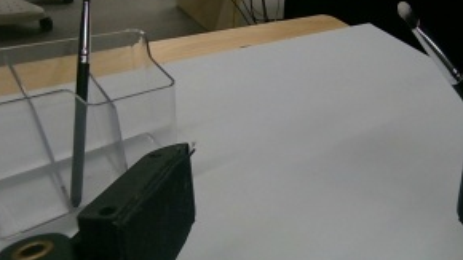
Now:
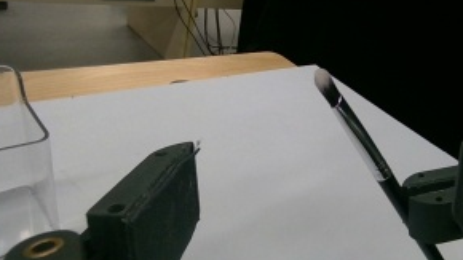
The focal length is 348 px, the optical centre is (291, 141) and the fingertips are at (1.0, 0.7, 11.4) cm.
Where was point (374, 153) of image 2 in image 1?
[447, 61]
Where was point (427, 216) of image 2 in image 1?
out of view
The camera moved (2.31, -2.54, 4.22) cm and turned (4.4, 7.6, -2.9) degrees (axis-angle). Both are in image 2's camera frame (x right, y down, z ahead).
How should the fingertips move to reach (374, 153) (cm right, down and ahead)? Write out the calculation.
Match in image 1: (447, 61)
Lens distortion: small
Without the rotation = (447, 61) rotated by (-4.4, -7.6, 2.9) degrees = (396, 98)
Parallax in y = 98 − 153 = -55 px
Pixels from centre = 98 − 141 = -43 px
Depth = (focal length × move down − pixels from centre × move ahead) ÷ parallax = (348 × (-2.54) − (-43) × 4.22) ÷ (-55) = (-883.92 − (-181.46)) ÷ (-55) = -702.46 ÷ (-55) = 12.8 cm
Right of the camera = (x − centre x) × depth ÷ focal length = (374 − 291) × 12.8 ÷ 348 = 3.1 cm
Down from the camera = (y − centre y) × depth ÷ focal length = (153 − 141) × 12.8 ÷ 348 = 0.4 cm
From the fingertips = (right, down, depth) − fingertips = (3.1, 0.4, 12.8) − (1.0, 0.7, 11.4) = (2.1, -0.3, 1.4) cm
Would the fingertips close on that exact spot? maybe
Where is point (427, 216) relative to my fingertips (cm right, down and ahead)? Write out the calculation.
Match in image 1: out of view, so can't triangulate
Estimated depth ≈ 14.6 cm
Right of the camera = (x − centre x) × depth ÷ focal length = (427 − 291) × 14.6 ÷ 348 = 5.7 cm
Down from the camera = (y − centre y) × depth ÷ focal length = (216 − 141) × 14.6 ÷ 348 = 3.1 cm
From the fingertips = (right, down, depth) − fingertips = (5.7, 3.1, 14.6) − (1.0, 0.7, 11.4) = (4.7, 2.4, 3.2) cm
Would the fingertips close on that exact spot? no
